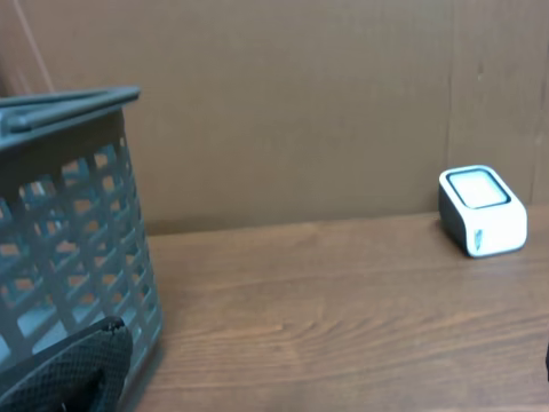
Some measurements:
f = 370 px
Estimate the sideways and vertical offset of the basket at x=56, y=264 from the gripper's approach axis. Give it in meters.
0.180 m left; 0.069 m down.
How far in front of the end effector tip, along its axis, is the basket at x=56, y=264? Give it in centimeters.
13.1 cm.
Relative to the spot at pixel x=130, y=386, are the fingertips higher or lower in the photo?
Higher.
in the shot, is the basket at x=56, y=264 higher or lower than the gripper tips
Higher.
